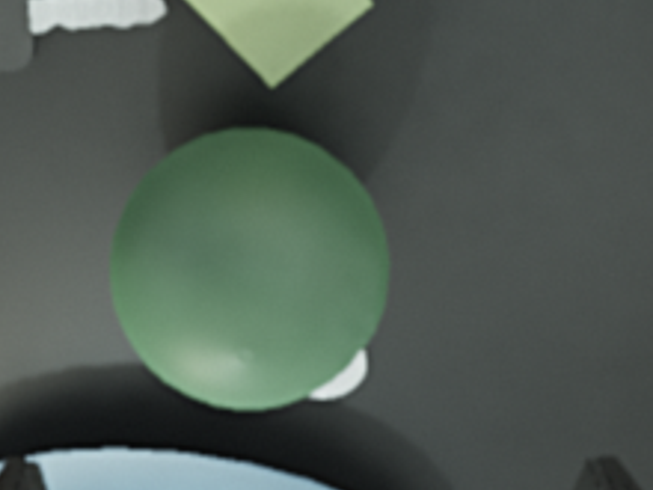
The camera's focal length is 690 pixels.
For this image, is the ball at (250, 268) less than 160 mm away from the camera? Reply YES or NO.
YES.
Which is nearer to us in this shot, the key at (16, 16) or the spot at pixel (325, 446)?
The key at (16, 16).
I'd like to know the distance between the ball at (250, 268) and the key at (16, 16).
78 mm.
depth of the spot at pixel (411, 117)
153 mm.
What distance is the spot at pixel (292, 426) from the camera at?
197 mm.
